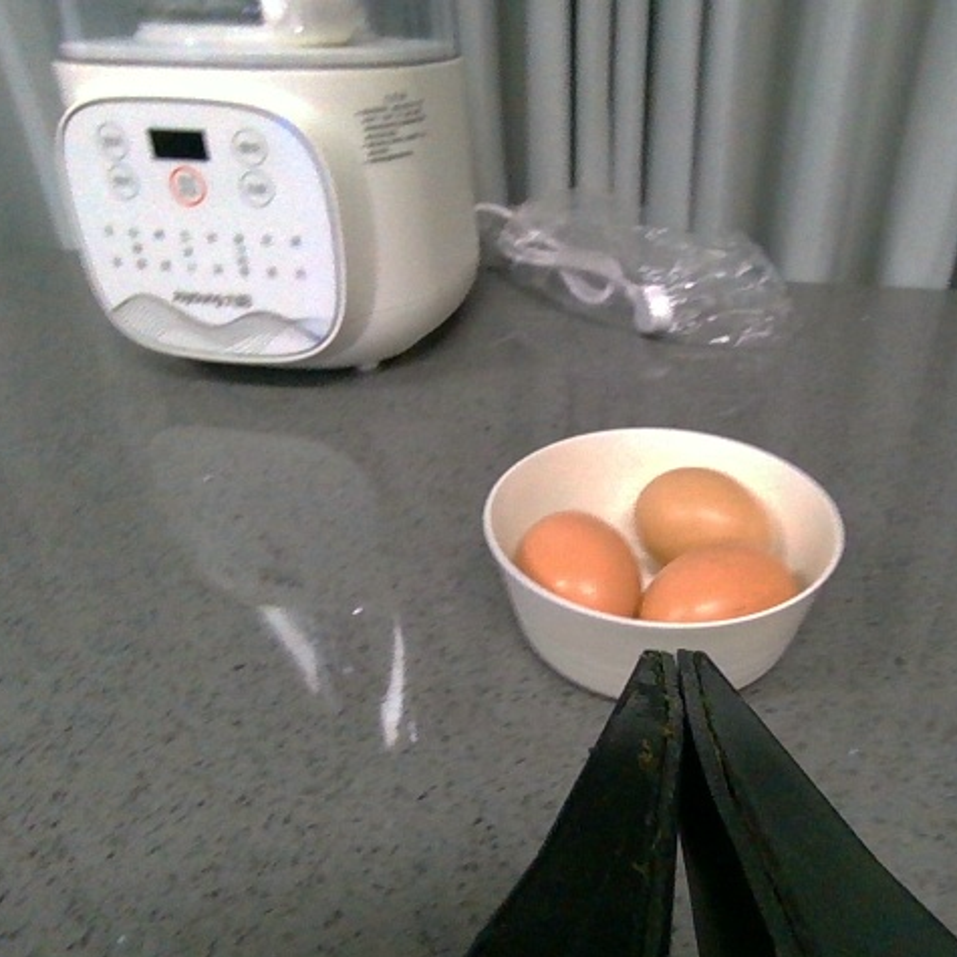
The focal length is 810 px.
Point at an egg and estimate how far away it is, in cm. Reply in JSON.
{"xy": [573, 553], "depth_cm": 26.0}
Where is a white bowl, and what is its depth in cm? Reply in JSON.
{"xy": [595, 472], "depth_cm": 31.5}
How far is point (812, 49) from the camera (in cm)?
58.2
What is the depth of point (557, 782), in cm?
23.4
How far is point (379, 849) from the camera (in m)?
0.21
